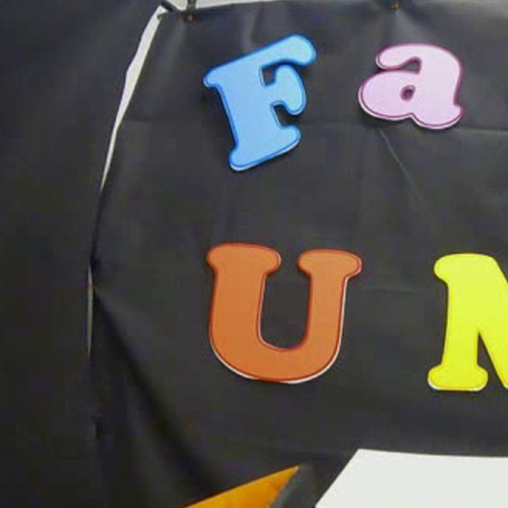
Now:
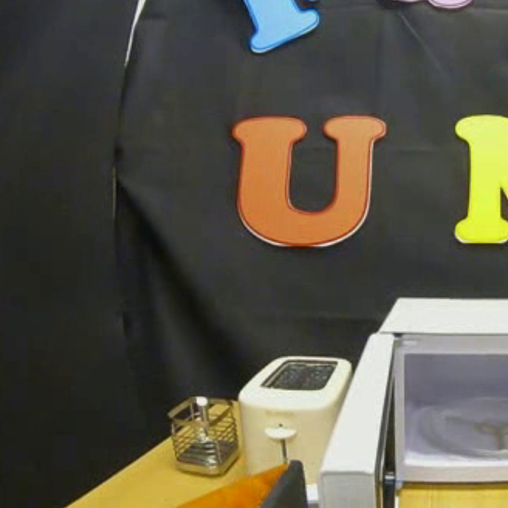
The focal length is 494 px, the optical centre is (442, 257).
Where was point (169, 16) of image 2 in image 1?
[153, 118]
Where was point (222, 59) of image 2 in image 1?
[201, 173]
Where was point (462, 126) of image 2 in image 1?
[441, 265]
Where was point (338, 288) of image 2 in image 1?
[307, 424]
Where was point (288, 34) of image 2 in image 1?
[268, 152]
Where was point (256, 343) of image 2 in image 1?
[225, 465]
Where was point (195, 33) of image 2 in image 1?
[177, 140]
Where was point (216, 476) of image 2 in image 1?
out of view
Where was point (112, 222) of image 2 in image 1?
[86, 334]
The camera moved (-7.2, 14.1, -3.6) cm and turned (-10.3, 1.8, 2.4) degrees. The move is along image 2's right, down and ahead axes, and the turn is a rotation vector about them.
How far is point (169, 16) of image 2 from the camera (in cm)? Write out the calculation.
Match in image 1: (153, 118)
Lens distortion: too large to triangulate
Estimated depth ≈ 83.7 cm
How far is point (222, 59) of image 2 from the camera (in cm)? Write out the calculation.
Match in image 1: (201, 173)
Lens distortion: too large to triangulate
Estimated depth ≈ 88.4 cm
